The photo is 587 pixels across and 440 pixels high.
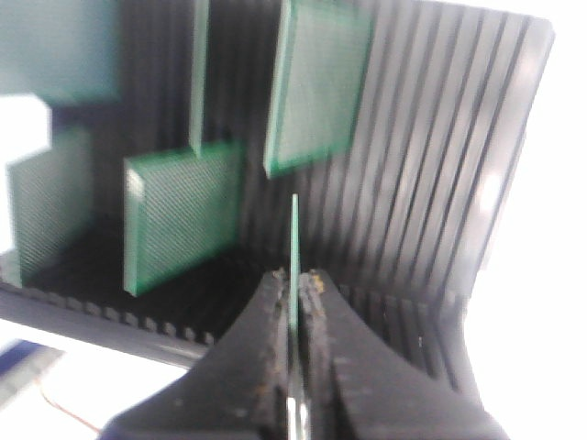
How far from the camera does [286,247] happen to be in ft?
0.93

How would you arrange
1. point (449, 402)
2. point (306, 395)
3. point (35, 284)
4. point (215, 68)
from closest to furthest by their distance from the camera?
point (449, 402), point (306, 395), point (35, 284), point (215, 68)

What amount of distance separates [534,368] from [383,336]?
0.330 feet

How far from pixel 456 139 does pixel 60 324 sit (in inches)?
8.96

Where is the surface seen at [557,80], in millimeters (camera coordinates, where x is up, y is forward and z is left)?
(63, 237, -136)

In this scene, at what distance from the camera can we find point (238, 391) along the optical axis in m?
0.06

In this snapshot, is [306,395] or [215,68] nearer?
[306,395]

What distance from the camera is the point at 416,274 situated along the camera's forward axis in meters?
0.27

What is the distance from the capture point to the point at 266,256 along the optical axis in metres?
0.29

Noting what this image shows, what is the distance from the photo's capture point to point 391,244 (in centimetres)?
27.1

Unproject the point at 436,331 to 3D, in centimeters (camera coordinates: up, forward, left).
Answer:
(-7.4, 25.9, -8.1)

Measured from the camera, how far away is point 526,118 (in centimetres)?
24.0

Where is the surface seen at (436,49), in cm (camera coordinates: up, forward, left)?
(8.1, 24.0, -7.5)

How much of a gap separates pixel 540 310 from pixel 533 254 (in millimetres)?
35

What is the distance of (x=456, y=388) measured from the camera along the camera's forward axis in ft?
0.72

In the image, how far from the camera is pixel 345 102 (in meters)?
0.24

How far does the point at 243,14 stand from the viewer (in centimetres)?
25.6

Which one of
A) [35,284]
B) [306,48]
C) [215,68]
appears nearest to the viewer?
[306,48]

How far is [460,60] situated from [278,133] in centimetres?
11.5

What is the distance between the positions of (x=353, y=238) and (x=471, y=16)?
0.14m

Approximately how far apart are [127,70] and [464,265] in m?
0.23

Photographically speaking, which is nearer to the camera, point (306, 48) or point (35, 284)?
point (306, 48)

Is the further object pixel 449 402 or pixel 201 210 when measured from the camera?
pixel 201 210
